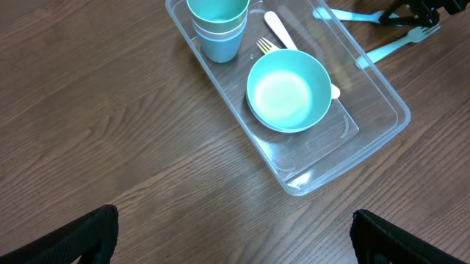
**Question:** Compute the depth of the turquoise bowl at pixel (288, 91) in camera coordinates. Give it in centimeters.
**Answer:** 37.7 cm.

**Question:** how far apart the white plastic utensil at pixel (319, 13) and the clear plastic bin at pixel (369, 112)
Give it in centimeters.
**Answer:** 15.7 cm.

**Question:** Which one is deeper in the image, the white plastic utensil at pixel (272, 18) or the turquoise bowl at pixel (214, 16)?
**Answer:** The white plastic utensil.

